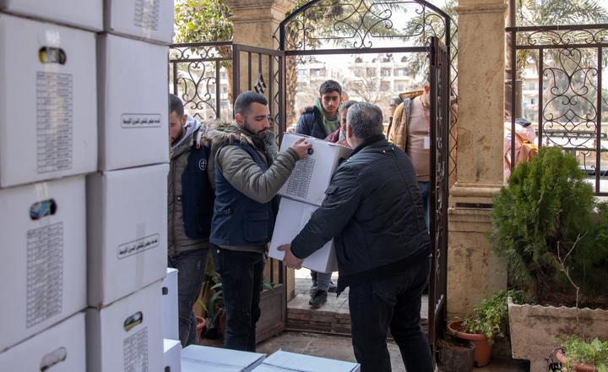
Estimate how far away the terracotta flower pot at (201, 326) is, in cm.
556.6
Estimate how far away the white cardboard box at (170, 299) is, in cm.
286.7
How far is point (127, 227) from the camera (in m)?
2.039
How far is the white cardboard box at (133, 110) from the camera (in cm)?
206.2
